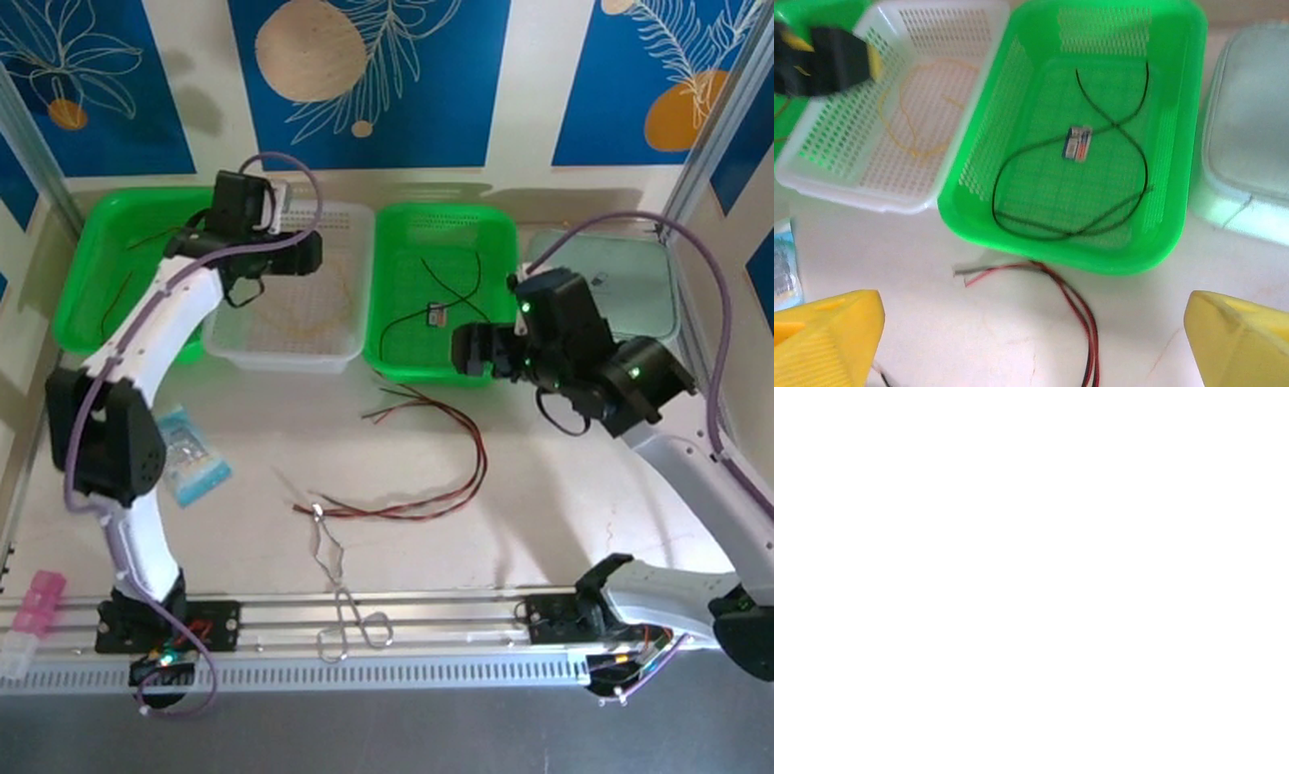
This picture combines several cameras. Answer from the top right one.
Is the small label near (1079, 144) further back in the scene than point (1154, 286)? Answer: Yep
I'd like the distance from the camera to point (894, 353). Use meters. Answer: 0.404 m
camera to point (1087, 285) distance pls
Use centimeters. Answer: 38.4 cm
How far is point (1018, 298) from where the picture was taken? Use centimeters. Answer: 39.6 cm
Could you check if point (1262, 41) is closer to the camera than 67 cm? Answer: Yep
